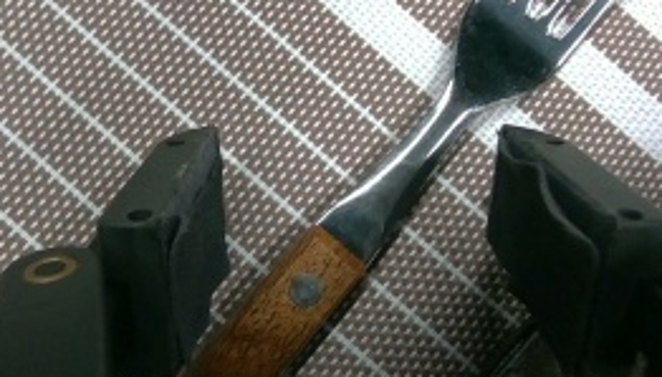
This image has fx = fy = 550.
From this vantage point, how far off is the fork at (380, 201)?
11.4 cm
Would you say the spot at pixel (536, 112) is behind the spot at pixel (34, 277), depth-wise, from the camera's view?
yep
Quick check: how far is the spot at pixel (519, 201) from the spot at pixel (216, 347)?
6.0 cm
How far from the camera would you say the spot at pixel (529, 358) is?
9.5 cm
